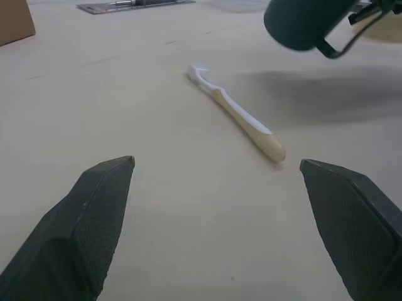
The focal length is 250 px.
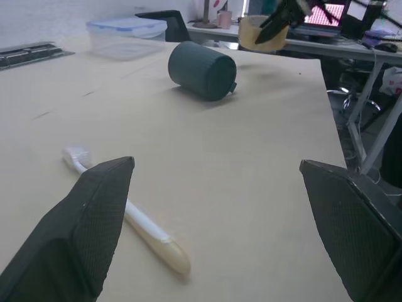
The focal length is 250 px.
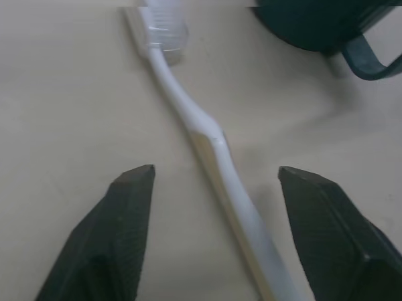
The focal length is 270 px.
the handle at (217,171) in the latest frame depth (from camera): 10.8 cm.
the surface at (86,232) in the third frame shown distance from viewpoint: 6.3 cm.
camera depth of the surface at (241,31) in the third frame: 14.3 cm.
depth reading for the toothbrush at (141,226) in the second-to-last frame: 18.5 cm.
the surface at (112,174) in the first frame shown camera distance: 7.9 cm.
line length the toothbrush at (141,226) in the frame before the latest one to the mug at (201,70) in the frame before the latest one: 26.7 cm.
